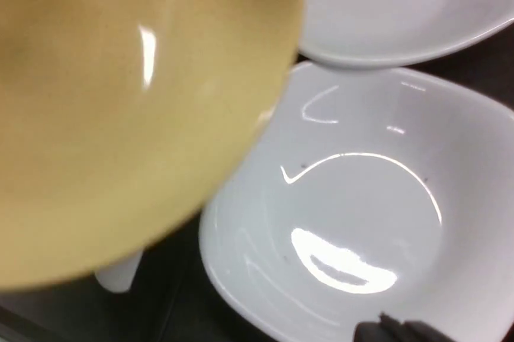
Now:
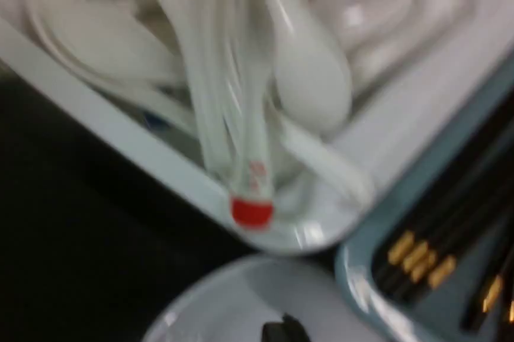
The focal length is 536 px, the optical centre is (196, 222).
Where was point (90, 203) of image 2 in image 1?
out of view
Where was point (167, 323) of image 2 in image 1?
out of view
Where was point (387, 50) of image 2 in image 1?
out of view
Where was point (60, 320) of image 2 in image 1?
out of view
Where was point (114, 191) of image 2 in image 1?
out of view
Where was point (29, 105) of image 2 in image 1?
out of view
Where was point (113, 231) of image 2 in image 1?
out of view
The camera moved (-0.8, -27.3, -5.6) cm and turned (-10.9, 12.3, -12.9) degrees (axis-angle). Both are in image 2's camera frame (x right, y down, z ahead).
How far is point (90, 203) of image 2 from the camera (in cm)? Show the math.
Match in image 1: out of view, so can't triangulate
Estimated depth ≈ 31.6 cm
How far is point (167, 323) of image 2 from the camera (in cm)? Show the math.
Match in image 1: out of view, so can't triangulate
Estimated depth ≈ 30.7 cm
